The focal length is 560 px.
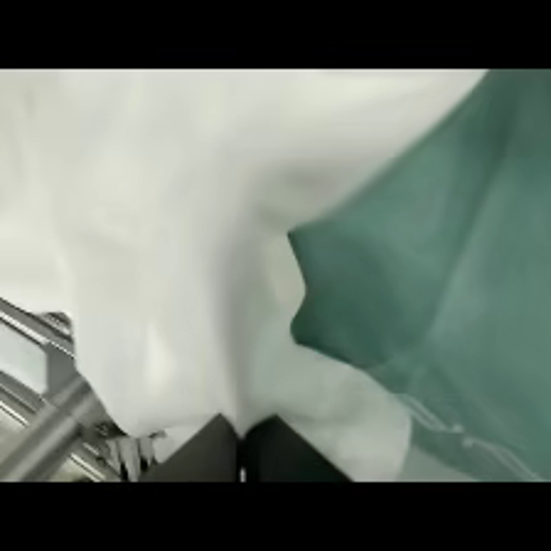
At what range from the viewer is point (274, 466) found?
142mm

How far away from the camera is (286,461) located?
5.62 inches

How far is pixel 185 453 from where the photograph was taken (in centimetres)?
14.6

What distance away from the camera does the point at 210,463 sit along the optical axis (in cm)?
14.1

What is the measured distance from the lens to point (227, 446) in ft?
0.50

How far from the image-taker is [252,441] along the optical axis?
0.17 m
